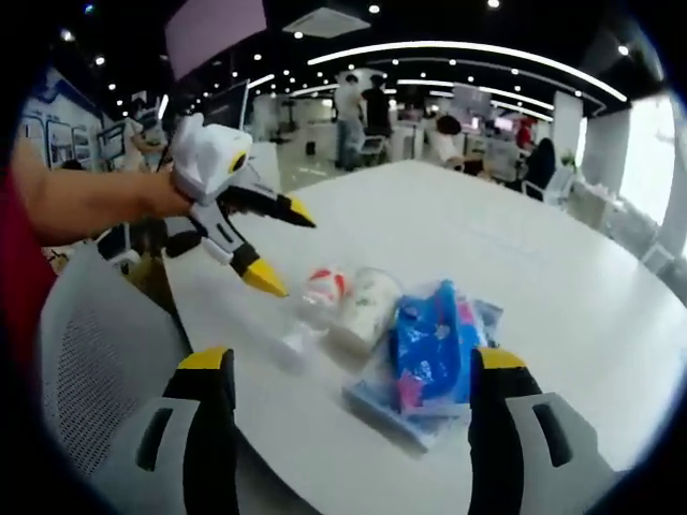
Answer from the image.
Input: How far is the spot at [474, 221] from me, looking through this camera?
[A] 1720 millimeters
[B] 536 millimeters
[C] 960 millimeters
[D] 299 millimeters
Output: B
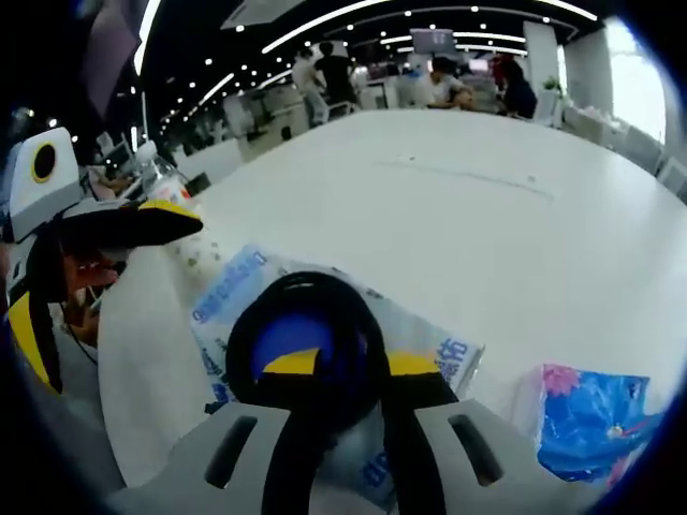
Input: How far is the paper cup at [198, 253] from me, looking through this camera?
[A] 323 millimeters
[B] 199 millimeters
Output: B
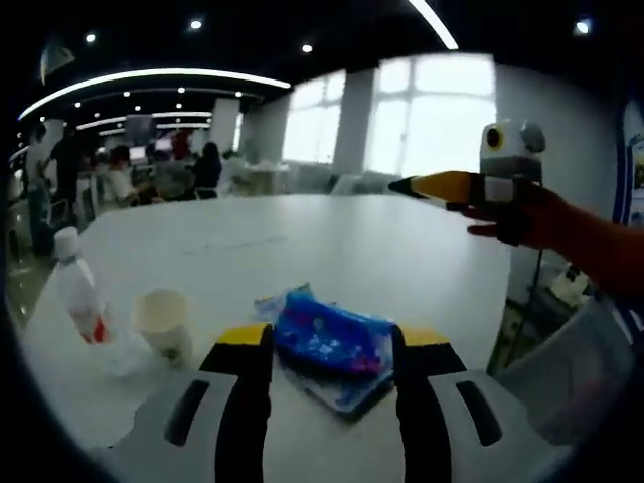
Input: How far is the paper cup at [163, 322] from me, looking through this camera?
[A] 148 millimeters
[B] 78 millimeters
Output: A
